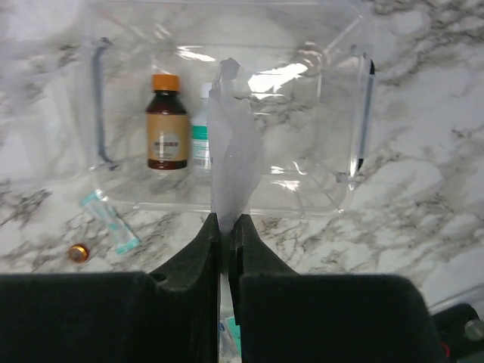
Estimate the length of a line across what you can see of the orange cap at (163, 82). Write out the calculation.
Actual size ≈ 2.7 cm
Edges: (152, 82), (178, 82)
Size in pixels = 178 − 152 = 26 px
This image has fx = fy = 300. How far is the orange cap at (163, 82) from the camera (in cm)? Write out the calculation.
Depth = focal length × actual size / size in pixels = 300 × 2.7 / 26 = 31.2 cm
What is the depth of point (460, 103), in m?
0.330
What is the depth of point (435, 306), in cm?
38.8
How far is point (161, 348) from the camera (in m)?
0.037
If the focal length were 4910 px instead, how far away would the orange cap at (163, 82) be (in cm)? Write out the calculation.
Depth = focal length × actual size / size in pixels = 4910 × 2.7 / 26 = 509.9 cm
